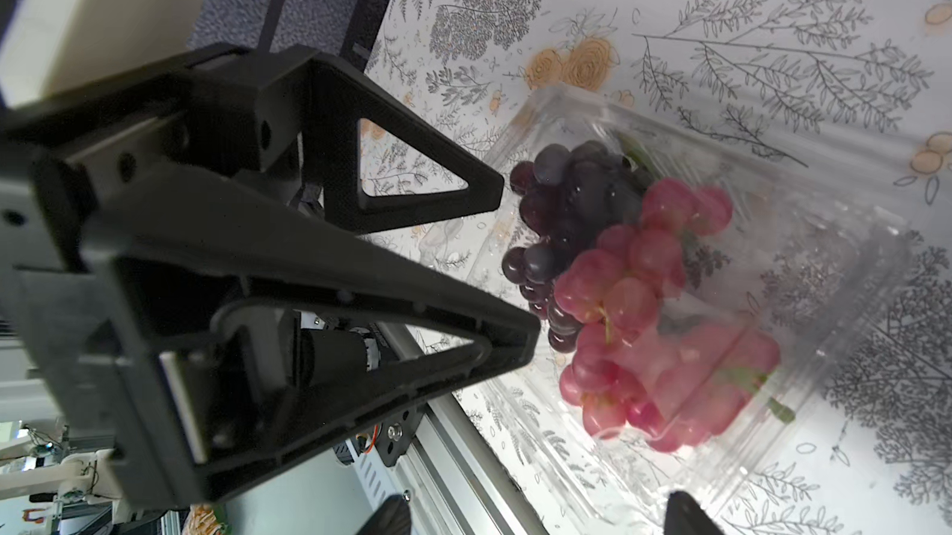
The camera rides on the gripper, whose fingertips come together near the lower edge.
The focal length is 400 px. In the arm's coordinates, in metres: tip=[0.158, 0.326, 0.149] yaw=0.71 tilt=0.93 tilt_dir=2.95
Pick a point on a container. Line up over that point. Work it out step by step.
Container: at (789, 278)
Going straight down, the gripper lands at: (713, 448)
Offset right in the picture ~ 0.041 m
Offset up in the picture ~ 0.073 m
Picture right, in the arm's axes = (cos(yaw), sin(yaw)) = (cos(0.71), sin(0.71)) = (0.758, 0.652)
Picture up, in the arm's axes = (-sin(yaw), cos(yaw)) = (-0.652, 0.758)
Move = offset right * picture right + offset up * picture up = 0.041 * (0.758, 0.652) + 0.073 * (-0.652, 0.758) = (-0.017, 0.082) m
Goal = tip + move = (0.158, 0.326) + (-0.017, 0.082) = (0.141, 0.408) m
Distance to move = sqrt((-0.017)**2 + 0.082**2) = 0.084 m
Lined up before moving (within 0.02 m)? 0.084 >= 0.02, so no
